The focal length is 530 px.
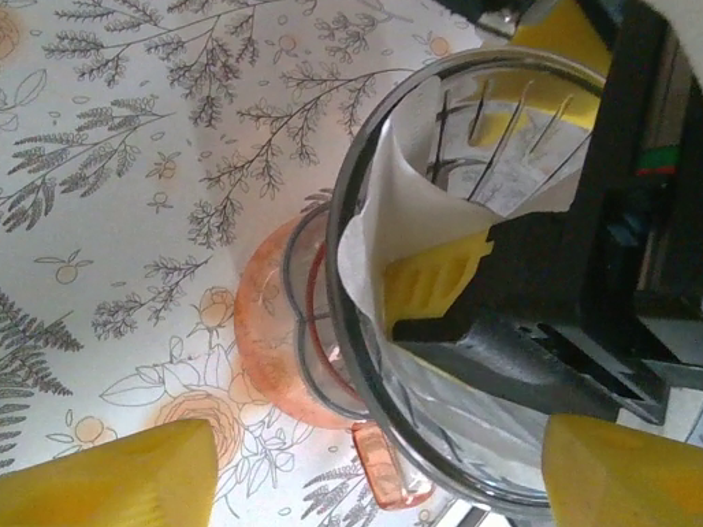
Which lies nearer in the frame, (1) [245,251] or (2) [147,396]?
(2) [147,396]

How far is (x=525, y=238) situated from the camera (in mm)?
93

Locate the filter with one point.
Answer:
[386,211]

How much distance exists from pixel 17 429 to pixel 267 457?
104 millimetres

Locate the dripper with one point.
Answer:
(502, 95)

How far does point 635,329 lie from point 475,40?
280 millimetres

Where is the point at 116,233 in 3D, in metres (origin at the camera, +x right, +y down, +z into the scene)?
(-0.106, -0.014, 0.244)

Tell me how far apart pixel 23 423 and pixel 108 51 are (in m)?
0.171

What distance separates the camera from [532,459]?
0.446 feet

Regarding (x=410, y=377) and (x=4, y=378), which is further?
(x=4, y=378)

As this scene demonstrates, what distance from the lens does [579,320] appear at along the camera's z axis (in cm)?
8.0

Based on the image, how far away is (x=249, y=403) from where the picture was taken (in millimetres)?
251

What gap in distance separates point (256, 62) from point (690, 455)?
0.263 m

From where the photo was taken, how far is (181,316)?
0.247m

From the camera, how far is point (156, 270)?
0.247m

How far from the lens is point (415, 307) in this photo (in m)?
0.121

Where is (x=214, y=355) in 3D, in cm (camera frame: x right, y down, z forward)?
(-6.3, 4.2, 25.0)

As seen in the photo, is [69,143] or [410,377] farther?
[69,143]

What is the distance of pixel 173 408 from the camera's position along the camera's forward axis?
241mm
